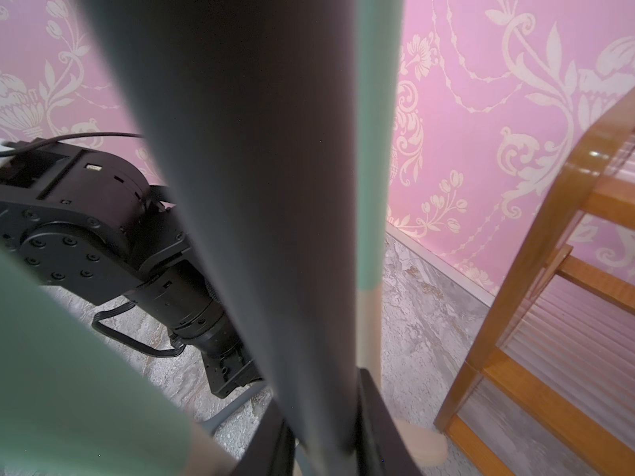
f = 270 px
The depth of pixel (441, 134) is 36.7 centimeters.
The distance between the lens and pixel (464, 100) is 32.1 centimeters.
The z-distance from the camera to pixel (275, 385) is 6.5 centimeters.
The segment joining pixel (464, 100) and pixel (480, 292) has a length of 25.8 centimeters.
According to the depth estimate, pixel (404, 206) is 49.7 centimeters from the camera.
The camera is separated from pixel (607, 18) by 20.1 centimeters.
